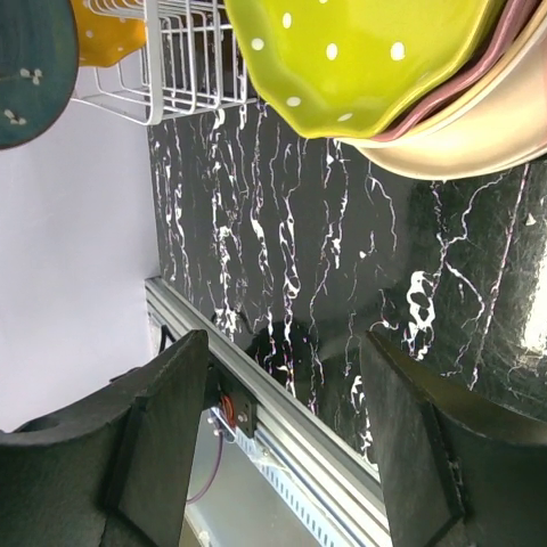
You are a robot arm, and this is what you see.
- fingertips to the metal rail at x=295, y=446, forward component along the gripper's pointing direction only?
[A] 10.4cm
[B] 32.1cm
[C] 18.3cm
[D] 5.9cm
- A
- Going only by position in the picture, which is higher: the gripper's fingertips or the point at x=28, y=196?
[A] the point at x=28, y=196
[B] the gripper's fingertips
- A
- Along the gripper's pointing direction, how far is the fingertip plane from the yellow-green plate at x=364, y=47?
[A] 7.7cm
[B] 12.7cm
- B
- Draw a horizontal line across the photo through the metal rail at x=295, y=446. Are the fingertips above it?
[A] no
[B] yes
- B
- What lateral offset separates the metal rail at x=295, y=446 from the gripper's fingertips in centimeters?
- 1.1cm right.
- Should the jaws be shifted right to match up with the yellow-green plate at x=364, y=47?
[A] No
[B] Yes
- B
